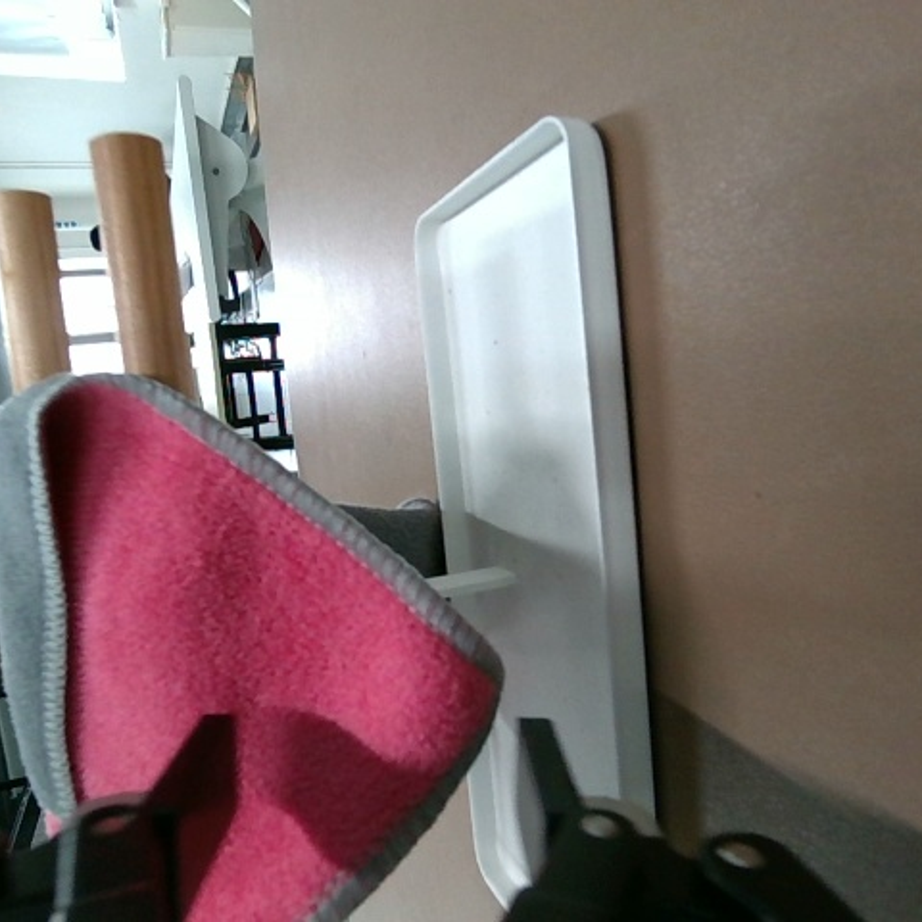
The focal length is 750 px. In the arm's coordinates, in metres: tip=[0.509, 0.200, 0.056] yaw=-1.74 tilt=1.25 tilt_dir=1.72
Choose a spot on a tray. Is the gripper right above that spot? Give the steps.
Tray: at (540, 385)
Going straight down, the gripper lands at: (606, 688)
Offset right in the image ≈ -0.042 m
Offset up in the image ≈ 0.066 m
Image right, in the arm's axes = (cos(yaw), sin(yaw)) = (cos(-1.74), sin(-1.74)) = (-0.168, -0.986)
Image up, in the arm's axes = (-sin(yaw), cos(yaw)) = (0.986, -0.168)
Move = offset right * image right + offset up * image up = -0.042 * (-0.168, -0.986) + 0.066 * (0.986, -0.168) = (0.072, 0.030) m
New position = tip + move = (0.509, 0.200) + (0.072, 0.030) = (0.581, 0.230) m
Length of the move = sqrt(0.072^2 + 0.030^2) = 0.078 m
Lined up (within 0.02 m)? 0.078 >= 0.02, so no
